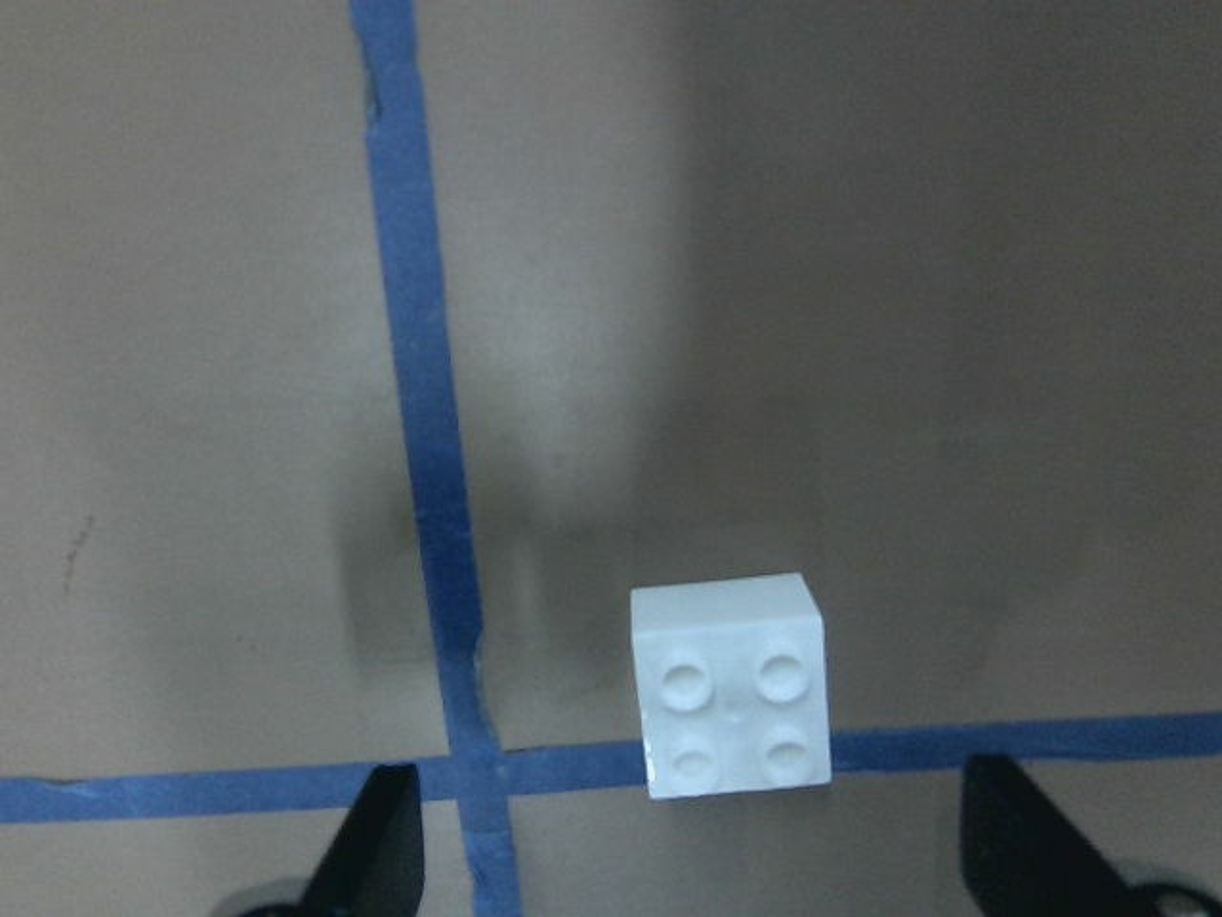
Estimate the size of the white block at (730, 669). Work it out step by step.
True span ≈ 3.6 cm
Opposite edges: (722, 582), (742, 789)
Apparent span = sqrt((742 - 722)^2 + (789 - 582)^2) = 208 px
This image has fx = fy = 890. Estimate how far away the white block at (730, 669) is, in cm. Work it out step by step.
Distance from the camera = focal length * true span / apparent span = 890 * 3.6 / 208 = 15.4 cm
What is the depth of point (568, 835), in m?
0.181
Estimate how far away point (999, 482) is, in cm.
16.0
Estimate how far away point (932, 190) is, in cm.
14.7
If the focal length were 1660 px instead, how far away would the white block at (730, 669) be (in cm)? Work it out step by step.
Distance from the camera = focal length * true span / apparent span = 1660 * 3.6 / 208 = 28.7 cm
